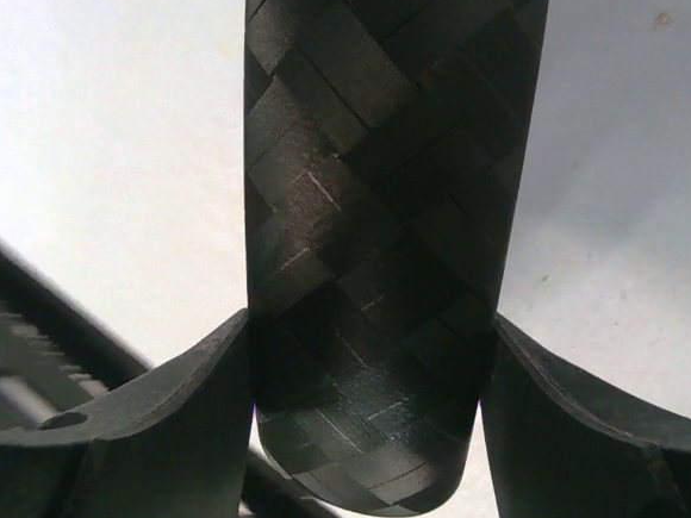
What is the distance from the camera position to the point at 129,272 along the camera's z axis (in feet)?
0.90

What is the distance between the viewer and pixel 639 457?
0.181ft

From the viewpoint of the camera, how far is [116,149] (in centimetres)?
25.1

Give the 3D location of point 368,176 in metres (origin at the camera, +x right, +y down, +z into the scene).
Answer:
(0.005, -0.016, 0.102)

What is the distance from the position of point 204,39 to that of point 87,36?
65mm

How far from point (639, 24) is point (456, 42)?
92 millimetres

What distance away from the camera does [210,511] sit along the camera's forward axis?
0.10m

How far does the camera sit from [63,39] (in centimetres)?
24.4

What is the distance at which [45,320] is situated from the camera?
1.032 ft

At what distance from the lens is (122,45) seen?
0.23 metres

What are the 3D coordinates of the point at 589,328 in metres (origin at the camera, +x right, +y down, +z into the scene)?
(0.088, 0.025, 0.180)

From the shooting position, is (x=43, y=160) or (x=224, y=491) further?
(x=43, y=160)

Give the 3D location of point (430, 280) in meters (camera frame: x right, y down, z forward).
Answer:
(0.018, 0.005, 0.108)

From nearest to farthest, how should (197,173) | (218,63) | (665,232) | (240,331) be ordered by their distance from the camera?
(240,331) < (665,232) < (218,63) < (197,173)

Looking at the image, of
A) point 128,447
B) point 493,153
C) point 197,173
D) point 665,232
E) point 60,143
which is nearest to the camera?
point 128,447

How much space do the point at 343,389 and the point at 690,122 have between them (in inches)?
5.15

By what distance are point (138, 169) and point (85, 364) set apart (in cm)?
13.5

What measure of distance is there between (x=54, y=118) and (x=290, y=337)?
21.4cm

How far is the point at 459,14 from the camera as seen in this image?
0.09 m

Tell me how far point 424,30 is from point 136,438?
80 millimetres

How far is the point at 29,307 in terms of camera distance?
1.042 feet

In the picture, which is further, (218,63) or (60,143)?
(60,143)

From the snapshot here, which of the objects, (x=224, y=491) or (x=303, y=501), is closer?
(x=224, y=491)
